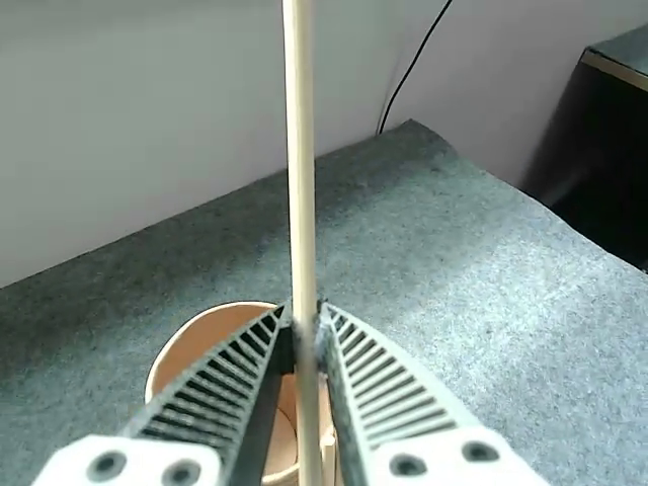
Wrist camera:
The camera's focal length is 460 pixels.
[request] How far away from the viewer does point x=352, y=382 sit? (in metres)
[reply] That's 0.098 metres.
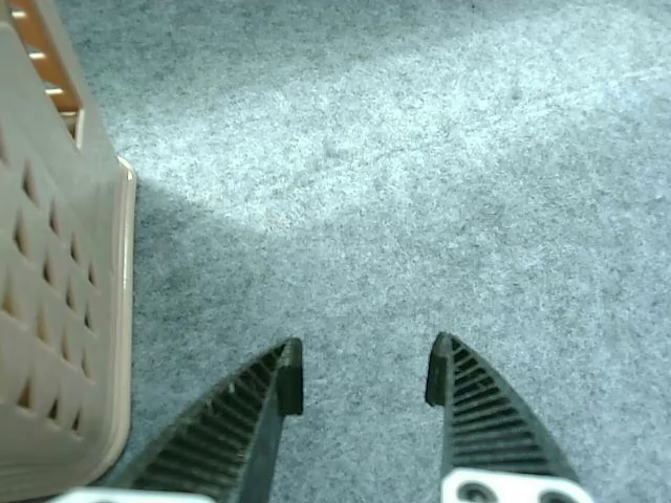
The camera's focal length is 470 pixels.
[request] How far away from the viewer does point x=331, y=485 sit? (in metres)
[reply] That's 0.161 metres.
